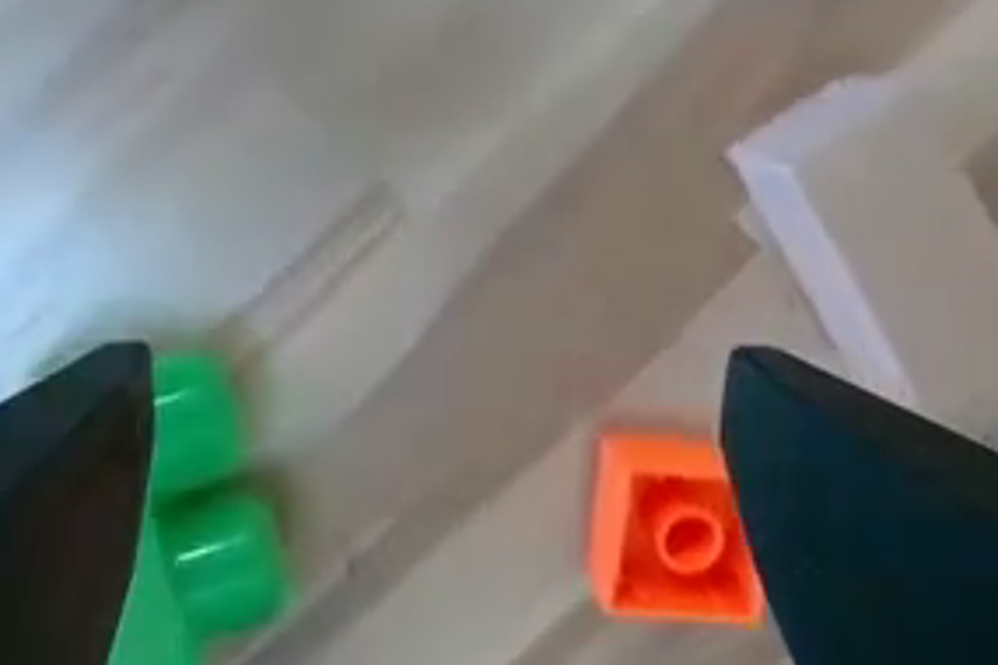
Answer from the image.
Operator: If pixels are streamed from the bottom row upward, does the green block seen at (173,530) arrive after the tan block seen at (856,232)?
Robot: no
Operator: Would a block dropped immediately to the image-right of the red block seen at (670,530) crowd the space between the red block seen at (670,530) and the green block seen at (173,530)?
Robot: no
Operator: With pixel rows counted downward from the top edge, which has the smaller row number, the red block seen at (670,530) or the tan block seen at (856,232)?
Robot: the tan block
Operator: If this photo were rotated 90 degrees counterclockwise, would the red block seen at (670,530) end up below or above the green block seen at (173,530)?
Robot: above
